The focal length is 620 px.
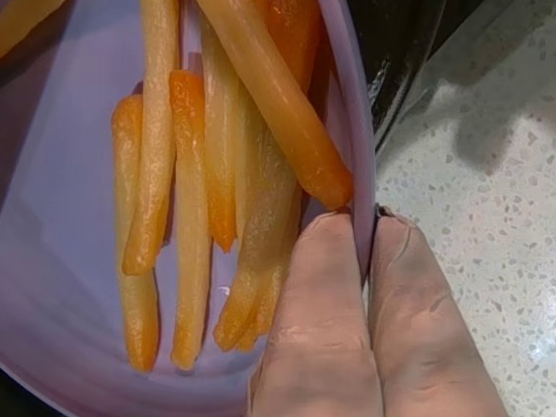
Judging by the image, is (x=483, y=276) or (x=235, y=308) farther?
(x=483, y=276)

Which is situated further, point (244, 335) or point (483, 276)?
point (483, 276)

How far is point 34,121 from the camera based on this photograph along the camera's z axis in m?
0.202

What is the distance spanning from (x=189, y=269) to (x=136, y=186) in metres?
0.027

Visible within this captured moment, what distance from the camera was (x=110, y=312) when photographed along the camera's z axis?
202 millimetres

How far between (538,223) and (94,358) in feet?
0.505

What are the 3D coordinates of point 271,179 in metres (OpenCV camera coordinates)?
(-0.001, -0.006, 0.142)

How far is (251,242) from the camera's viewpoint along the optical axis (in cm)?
14.9

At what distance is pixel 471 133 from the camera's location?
0.701 ft

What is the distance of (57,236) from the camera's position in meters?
0.208

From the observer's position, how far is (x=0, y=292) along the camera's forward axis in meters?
0.207

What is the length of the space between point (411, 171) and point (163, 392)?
11.8cm

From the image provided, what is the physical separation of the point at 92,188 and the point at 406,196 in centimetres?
11.3

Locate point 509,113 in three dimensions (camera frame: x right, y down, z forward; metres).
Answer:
(0.076, -0.031, 0.204)

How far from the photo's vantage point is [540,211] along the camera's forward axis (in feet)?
0.682

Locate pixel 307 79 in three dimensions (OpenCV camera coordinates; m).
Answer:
(0.006, -0.026, 0.131)

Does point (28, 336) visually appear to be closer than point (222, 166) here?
No

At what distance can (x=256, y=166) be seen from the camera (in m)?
0.145

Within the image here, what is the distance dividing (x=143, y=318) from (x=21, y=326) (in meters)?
0.050

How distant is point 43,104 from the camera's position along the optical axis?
199 mm
